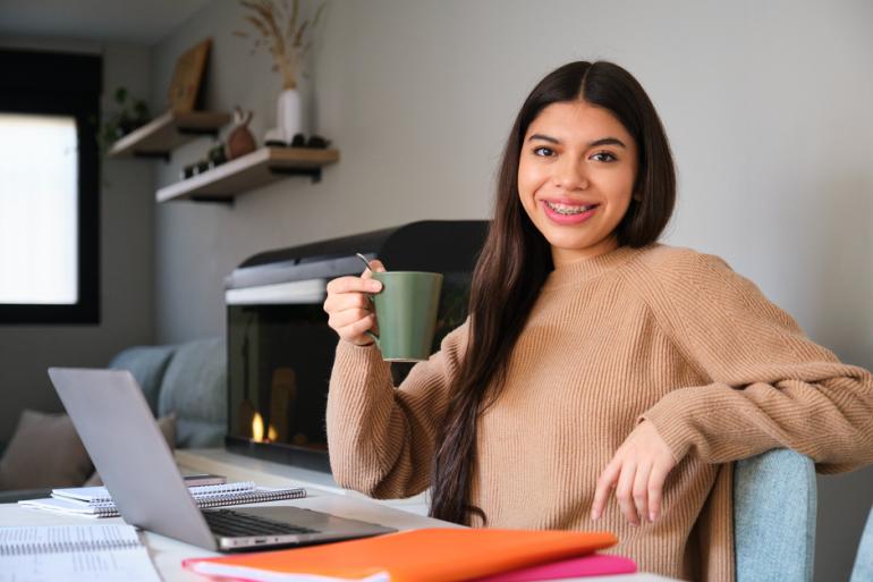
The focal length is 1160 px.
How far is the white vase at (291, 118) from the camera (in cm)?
371.9
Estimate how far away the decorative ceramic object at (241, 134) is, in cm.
406.6
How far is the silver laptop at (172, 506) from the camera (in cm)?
102.8
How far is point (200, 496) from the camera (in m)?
1.300
